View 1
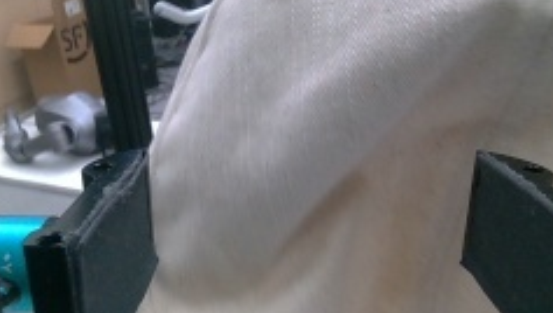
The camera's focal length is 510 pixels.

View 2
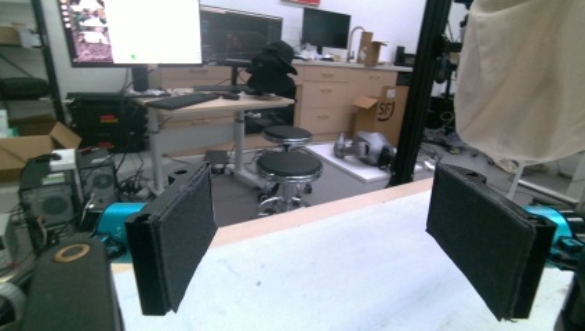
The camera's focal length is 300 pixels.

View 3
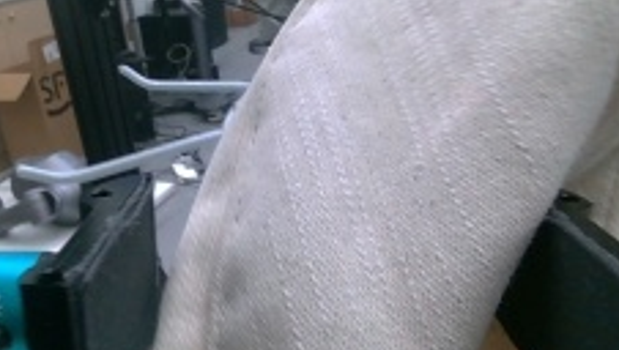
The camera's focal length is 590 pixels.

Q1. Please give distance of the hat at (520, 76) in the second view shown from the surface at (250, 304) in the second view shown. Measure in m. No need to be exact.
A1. Somewhere around 0.4 m.

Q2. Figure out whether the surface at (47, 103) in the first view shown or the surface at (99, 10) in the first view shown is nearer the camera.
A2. The surface at (99, 10) in the first view shown, I think.

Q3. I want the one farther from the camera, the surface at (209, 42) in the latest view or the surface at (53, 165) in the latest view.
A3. My answer is the surface at (209, 42) in the latest view.

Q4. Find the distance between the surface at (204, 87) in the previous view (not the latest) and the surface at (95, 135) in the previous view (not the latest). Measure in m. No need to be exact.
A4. Roughly 1.2 m.

